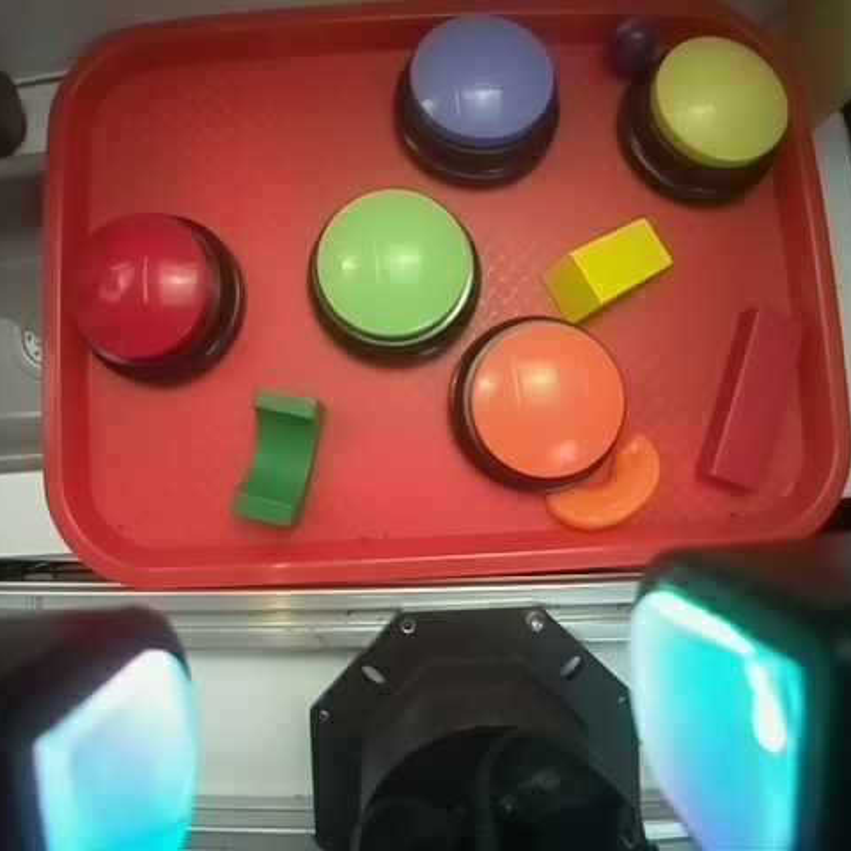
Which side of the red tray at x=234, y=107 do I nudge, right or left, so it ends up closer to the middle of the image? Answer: left
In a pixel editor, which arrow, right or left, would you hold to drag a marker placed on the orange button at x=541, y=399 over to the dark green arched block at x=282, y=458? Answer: left
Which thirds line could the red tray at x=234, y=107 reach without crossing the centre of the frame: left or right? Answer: left
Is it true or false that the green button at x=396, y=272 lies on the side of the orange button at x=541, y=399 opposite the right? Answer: true
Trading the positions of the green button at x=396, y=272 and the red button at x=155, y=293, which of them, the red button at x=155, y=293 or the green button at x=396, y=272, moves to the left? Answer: the green button
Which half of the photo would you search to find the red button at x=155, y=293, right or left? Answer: left
